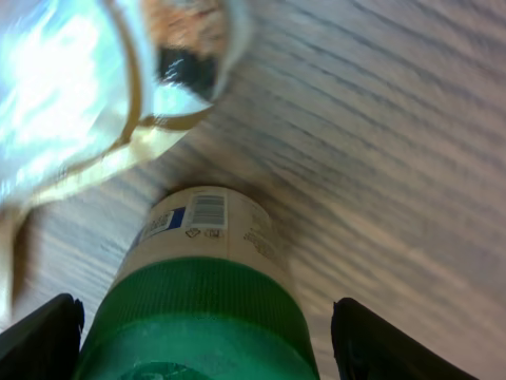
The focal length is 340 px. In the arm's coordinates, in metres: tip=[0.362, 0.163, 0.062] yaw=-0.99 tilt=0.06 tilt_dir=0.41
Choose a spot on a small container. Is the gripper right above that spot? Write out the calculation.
Small container: pixel (200, 320)
Where the gripper would land: (214, 211)
Error right in the picture ≈ -0.003 m
Error up in the picture ≈ 0.015 m, after correcting for the viewing angle (in raw pixels, the point is below the landing spot)
Picture right, in the arm's axes = (cos(yaw), sin(yaw)) = (cos(-0.99), sin(-0.99)) = (0.549, -0.836)
Picture up, in the arm's axes = (-sin(yaw), cos(yaw)) = (0.836, 0.549)
Move = error right × picture right + error up × picture up = -0.003 × (0.549, -0.836) + 0.015 × (0.836, 0.549) = (0.011, 0.011) m
New position = tip + move = (0.362, 0.163) + (0.011, 0.011) = (0.373, 0.174) m
Length of the move = √(0.011² + 0.011²) = 0.016 m
Lined up (within 0.02 m)? 0.016 < 0.02, so yes
